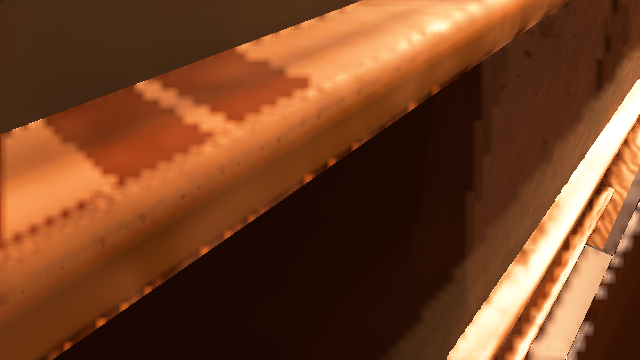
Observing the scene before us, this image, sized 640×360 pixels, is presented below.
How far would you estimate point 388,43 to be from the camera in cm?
17.4

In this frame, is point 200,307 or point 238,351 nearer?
point 200,307

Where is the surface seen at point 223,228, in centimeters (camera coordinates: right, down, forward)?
(-2.4, 1.2, 12.3)

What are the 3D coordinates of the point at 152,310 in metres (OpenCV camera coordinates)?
(-0.063, 0.049, 0.187)

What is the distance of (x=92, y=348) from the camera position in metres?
0.170

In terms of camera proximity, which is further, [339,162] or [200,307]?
[339,162]

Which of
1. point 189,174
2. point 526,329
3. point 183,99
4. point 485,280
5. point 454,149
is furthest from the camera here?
point 526,329

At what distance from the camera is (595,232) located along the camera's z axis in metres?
1.893

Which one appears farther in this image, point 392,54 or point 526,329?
point 526,329

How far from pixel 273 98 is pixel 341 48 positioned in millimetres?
44

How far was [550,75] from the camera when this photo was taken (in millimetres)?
558

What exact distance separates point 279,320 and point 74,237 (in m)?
0.187

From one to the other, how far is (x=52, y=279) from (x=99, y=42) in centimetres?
7.0

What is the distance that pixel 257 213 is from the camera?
13.3cm

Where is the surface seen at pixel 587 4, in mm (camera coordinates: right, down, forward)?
(310, -204, 574)

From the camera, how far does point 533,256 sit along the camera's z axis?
0.845 meters

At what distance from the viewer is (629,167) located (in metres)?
1.708

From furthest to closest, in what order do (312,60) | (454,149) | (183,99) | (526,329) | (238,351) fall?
1. (526,329)
2. (454,149)
3. (238,351)
4. (312,60)
5. (183,99)

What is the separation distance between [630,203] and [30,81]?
6.626ft

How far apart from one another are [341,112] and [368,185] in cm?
15.0

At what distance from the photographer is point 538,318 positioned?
4.258ft

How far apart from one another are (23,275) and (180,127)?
0.050 metres

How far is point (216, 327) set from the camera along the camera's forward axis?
0.224 m
